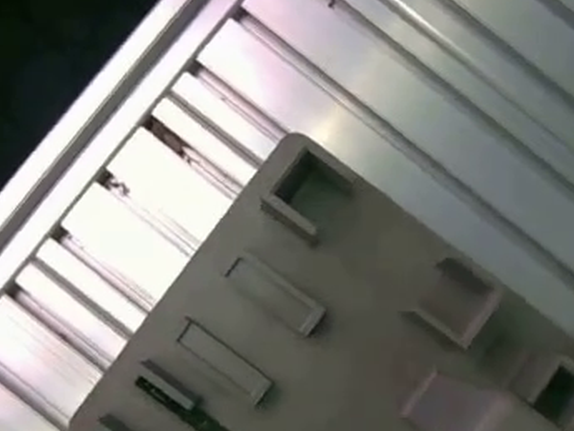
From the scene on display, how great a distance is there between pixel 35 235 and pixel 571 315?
301 millimetres

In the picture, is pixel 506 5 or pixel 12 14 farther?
pixel 12 14

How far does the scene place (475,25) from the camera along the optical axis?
1.265 ft

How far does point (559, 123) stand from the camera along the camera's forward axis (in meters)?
0.376

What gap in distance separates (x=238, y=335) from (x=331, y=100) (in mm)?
141

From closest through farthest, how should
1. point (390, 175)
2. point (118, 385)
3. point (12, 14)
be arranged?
point (118, 385), point (390, 175), point (12, 14)

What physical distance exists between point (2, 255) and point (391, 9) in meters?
0.258

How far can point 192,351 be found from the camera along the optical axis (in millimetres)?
341

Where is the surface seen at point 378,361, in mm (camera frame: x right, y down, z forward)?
(49, 79, 348)

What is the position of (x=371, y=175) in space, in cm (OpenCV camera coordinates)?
(4.8, -2.2, 37.2)

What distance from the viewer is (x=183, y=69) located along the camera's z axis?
1.257 feet

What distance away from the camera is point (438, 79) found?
1.254 feet

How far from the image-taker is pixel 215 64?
382mm

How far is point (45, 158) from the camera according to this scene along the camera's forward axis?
0.373 meters

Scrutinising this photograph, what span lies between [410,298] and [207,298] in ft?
0.359

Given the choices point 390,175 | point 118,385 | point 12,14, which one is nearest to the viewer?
point 118,385

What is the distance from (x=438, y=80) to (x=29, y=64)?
3.313 ft

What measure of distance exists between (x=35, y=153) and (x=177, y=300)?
0.373 feet

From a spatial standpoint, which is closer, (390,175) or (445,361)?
(445,361)

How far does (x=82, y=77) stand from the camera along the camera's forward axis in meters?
1.208

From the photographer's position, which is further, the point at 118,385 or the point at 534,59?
the point at 534,59

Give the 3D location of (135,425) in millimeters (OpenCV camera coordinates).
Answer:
(-81, 112, 343)

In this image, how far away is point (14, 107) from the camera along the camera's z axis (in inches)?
47.38
